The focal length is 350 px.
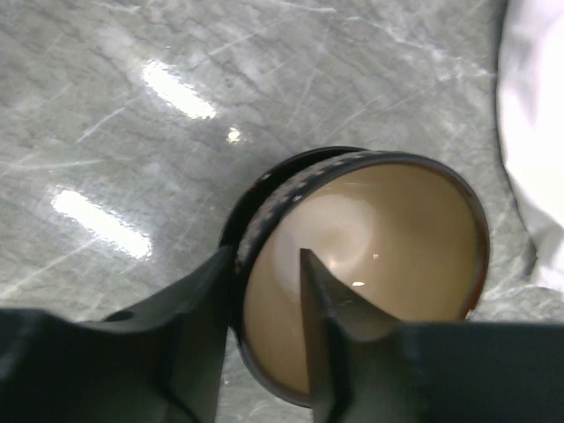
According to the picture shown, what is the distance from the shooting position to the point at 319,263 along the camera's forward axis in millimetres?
122

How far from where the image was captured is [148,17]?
0.18 m

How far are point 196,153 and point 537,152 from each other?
218 mm

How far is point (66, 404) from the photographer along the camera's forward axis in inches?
1.62

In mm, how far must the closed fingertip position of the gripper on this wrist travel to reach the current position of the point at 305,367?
56

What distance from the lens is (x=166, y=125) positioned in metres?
0.19

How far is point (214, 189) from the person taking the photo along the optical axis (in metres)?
0.20

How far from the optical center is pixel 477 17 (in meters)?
0.21

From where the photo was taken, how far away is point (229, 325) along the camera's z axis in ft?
0.45

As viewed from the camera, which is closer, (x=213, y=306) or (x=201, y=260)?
(x=213, y=306)

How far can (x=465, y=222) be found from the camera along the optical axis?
14.6 centimetres

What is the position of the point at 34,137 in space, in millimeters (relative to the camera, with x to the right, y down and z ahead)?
(-127, -39, 177)

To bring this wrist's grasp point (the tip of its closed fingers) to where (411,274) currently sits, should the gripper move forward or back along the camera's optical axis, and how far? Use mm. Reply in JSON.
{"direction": "forward", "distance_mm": 26}

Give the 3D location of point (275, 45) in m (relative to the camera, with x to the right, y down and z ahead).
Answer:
(-0.003, -0.094, 0.193)

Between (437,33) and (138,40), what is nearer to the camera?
(138,40)

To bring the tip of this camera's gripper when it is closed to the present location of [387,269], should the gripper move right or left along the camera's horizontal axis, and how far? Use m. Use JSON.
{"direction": "right", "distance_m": 0.063}

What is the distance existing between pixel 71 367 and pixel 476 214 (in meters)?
0.15

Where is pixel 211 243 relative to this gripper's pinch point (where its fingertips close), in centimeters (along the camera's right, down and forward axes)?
(-3.6, 0.0, 5.9)

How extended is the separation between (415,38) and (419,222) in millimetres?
121

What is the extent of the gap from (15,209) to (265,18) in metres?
0.17

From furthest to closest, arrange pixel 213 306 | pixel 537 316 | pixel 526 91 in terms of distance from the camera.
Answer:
pixel 537 316, pixel 526 91, pixel 213 306

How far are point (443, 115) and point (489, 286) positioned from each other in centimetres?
13.8

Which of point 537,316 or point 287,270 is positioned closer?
point 287,270

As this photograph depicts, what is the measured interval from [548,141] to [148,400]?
0.26m

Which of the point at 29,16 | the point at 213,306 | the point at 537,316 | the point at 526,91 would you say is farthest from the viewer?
the point at 537,316

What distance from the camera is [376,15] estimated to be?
0.20m

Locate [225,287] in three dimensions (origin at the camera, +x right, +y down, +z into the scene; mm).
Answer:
(-20, 27, 126)
